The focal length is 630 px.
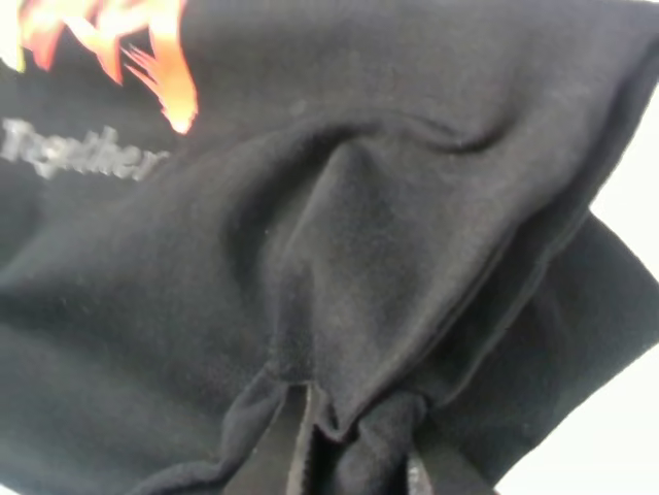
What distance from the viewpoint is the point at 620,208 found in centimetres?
20.7

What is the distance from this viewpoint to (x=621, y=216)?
20.7 cm

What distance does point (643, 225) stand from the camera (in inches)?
8.09

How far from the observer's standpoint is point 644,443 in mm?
207

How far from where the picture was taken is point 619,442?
20.8 centimetres

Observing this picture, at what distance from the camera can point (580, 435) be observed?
210 millimetres

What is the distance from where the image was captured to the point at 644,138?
20.5 cm
